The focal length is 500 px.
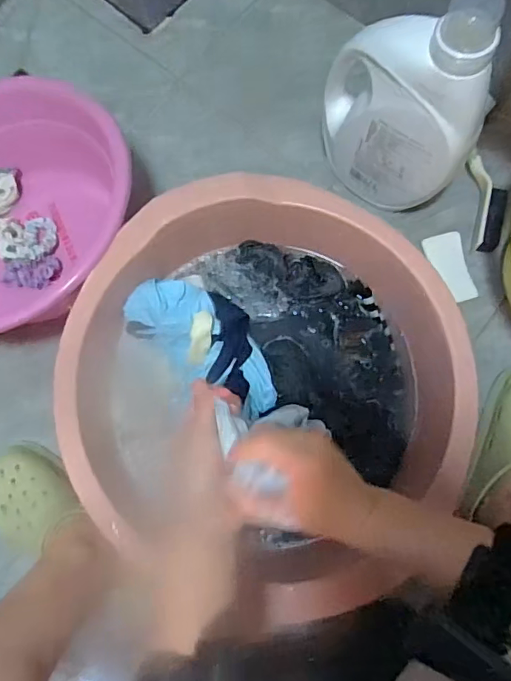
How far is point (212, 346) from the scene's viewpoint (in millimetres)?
568

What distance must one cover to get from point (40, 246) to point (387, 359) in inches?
19.39

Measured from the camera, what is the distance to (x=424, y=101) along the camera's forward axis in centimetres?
52.8

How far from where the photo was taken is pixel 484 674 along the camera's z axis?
0.323 metres

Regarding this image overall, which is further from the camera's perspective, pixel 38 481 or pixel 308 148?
pixel 308 148

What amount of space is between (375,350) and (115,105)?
0.545m

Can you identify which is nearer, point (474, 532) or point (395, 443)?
point (474, 532)

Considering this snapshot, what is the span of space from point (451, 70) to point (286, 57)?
383 millimetres

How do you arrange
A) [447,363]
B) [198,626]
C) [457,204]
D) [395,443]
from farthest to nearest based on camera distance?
[457,204] → [395,443] → [447,363] → [198,626]

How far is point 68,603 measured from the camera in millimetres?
477

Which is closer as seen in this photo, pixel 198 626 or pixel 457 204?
pixel 198 626

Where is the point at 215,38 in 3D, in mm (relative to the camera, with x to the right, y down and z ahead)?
(-64, -491, 805)

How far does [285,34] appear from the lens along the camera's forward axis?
80.5 centimetres

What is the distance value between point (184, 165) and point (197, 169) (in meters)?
0.020

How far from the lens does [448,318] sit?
53.1 centimetres

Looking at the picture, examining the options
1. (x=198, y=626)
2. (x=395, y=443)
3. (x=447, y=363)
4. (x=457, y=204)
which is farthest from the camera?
(x=457, y=204)

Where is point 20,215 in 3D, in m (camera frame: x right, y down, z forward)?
(-0.356, -0.189, 0.752)

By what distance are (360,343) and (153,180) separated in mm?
409

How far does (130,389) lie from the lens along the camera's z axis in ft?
1.953

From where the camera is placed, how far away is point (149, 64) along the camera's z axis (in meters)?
0.794

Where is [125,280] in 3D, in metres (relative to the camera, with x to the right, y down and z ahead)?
(-0.149, -0.069, 0.567)

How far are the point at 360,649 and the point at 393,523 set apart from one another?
0.446 feet

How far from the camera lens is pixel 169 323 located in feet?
1.891
